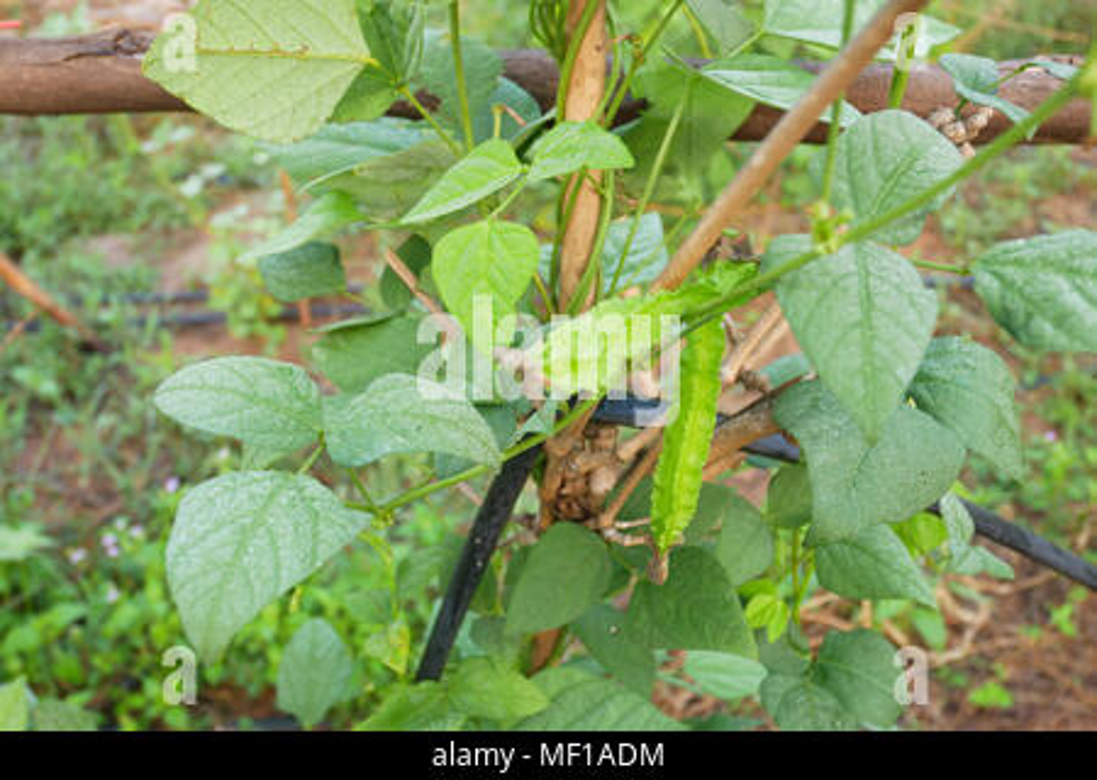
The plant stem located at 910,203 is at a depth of 814 mm.
